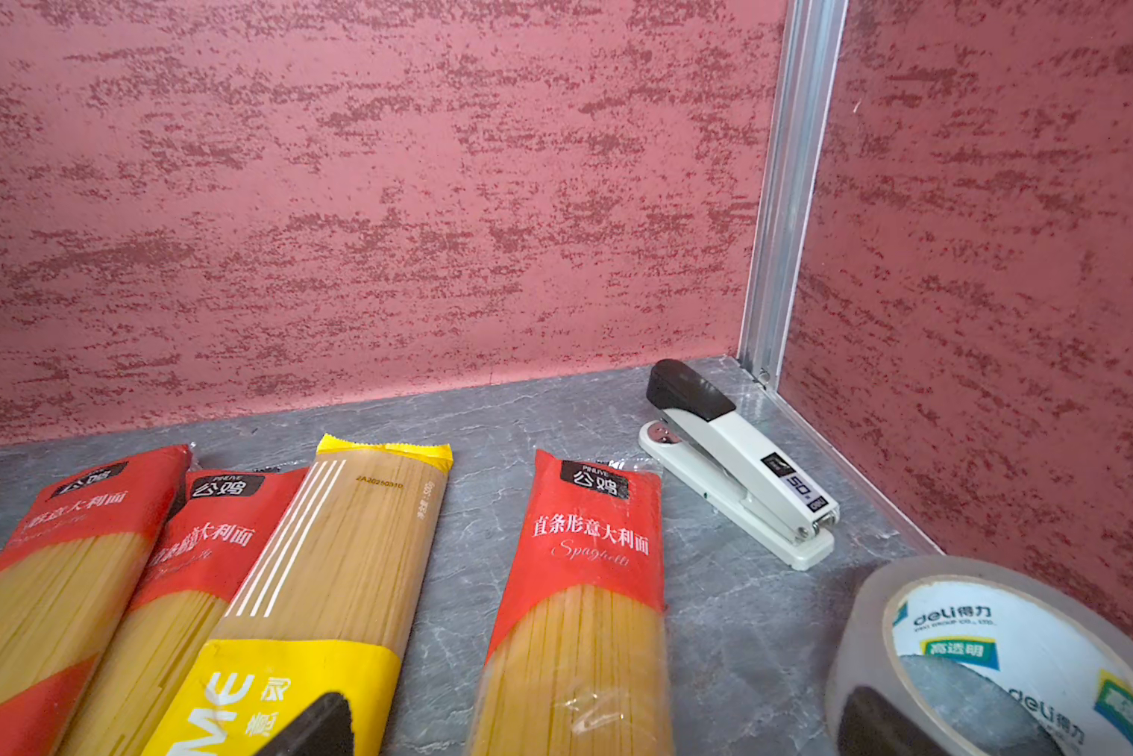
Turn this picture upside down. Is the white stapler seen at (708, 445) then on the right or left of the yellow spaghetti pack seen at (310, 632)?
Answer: left
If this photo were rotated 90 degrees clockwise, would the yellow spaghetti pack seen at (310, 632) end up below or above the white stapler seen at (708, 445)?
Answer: above
